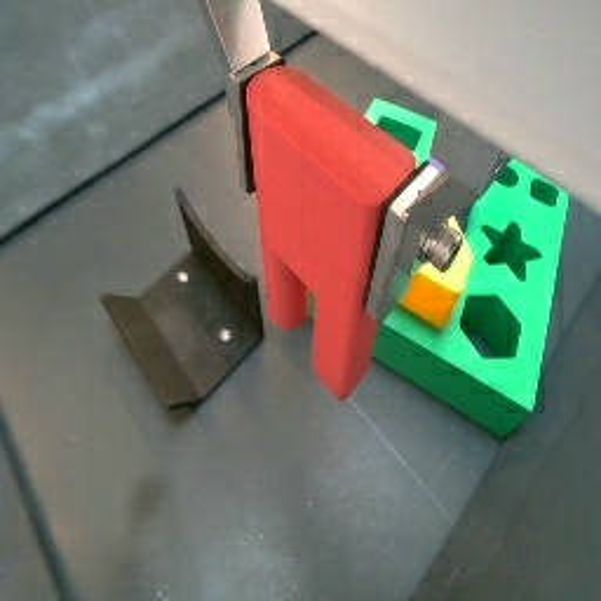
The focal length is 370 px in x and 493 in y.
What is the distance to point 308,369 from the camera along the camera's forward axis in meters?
0.36

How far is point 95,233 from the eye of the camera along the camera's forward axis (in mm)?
439

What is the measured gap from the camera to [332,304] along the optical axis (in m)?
0.15

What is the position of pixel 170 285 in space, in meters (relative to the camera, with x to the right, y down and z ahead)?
(-0.133, -0.014, 0.395)

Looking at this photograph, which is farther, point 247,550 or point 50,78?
point 50,78

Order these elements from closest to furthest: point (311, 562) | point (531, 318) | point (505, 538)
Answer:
1. point (505, 538)
2. point (311, 562)
3. point (531, 318)

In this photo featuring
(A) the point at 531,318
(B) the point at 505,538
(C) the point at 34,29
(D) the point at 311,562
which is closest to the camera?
(B) the point at 505,538

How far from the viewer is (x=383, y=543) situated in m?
0.29

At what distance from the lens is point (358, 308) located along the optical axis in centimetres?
14.4

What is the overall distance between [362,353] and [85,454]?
27.8cm

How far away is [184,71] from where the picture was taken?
0.52 metres

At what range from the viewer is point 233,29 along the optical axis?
133 millimetres

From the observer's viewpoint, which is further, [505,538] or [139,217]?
[139,217]

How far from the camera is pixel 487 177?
91 millimetres

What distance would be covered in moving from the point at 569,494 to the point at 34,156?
1.938 ft

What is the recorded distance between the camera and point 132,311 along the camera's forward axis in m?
0.36

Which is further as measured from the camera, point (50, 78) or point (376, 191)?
point (50, 78)

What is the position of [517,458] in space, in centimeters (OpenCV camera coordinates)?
(18.2, 9.5, 29.6)

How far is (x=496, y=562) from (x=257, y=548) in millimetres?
174

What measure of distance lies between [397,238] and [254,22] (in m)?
0.08

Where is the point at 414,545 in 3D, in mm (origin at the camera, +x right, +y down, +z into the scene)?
(96, 145, 289)

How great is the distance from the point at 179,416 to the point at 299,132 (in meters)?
0.27

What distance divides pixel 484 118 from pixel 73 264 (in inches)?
17.92
